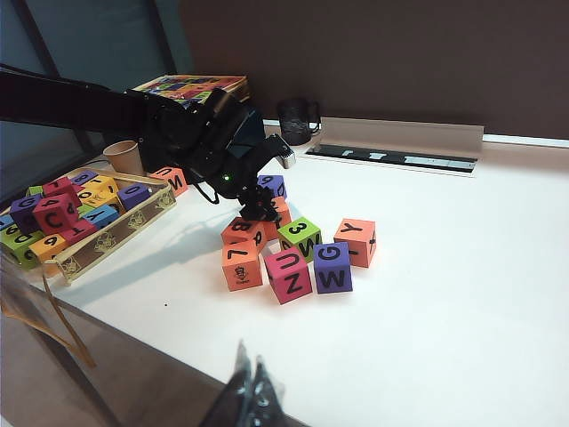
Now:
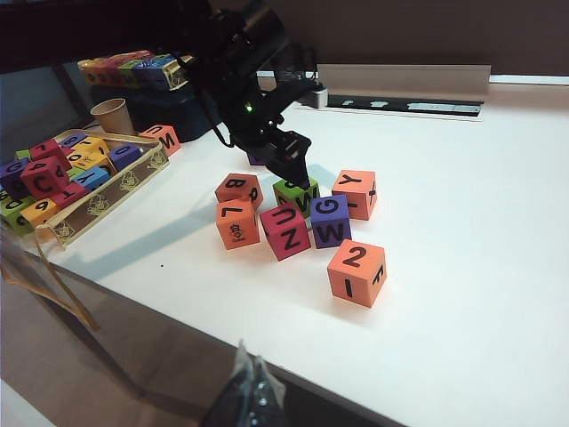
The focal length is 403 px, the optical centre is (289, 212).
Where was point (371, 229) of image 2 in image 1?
[370, 276]
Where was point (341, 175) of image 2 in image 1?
[343, 223]
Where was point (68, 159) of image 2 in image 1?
[79, 196]
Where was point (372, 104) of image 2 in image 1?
[370, 156]
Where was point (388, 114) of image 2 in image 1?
[386, 166]
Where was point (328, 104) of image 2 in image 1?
[329, 154]
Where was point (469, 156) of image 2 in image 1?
[464, 209]
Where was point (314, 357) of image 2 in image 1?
[314, 402]
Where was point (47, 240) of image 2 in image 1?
[53, 275]
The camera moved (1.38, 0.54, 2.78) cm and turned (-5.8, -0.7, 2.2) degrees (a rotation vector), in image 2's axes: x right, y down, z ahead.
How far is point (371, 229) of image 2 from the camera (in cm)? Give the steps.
Match in image 1: (370, 276)
Lens distortion: small
With the camera's turn undone = (370, 276) rotated by (5.8, 0.7, -2.2) degrees = (376, 232)
Parallax in x = 376 − 371 = 5 px, too small to triangulate
Estimated depth ≈ 56.1 cm
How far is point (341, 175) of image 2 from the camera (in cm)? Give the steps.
Match in image 1: (343, 223)
Lens distortion: small
With the camera's turn undone = (343, 223) rotated by (5.8, 0.7, -2.2) degrees = (348, 180)
Parallax in x = 348 − 341 = 7 px, too small to triangulate
Estimated depth ≈ 58.7 cm
